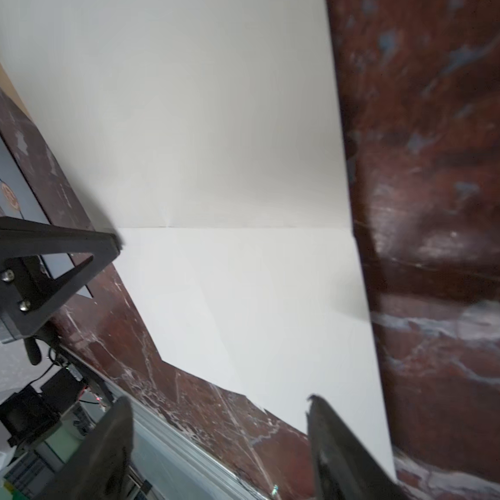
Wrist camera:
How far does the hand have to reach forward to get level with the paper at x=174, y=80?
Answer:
Approx. 63 mm.
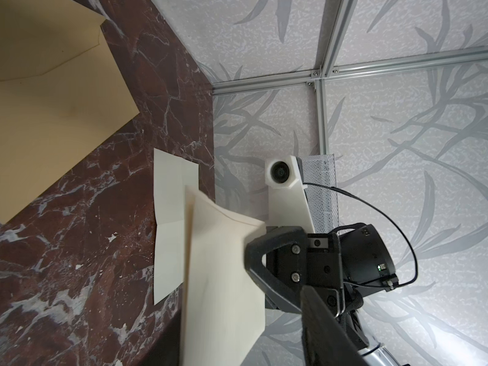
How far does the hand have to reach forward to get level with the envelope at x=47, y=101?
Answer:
Approx. 159 mm.
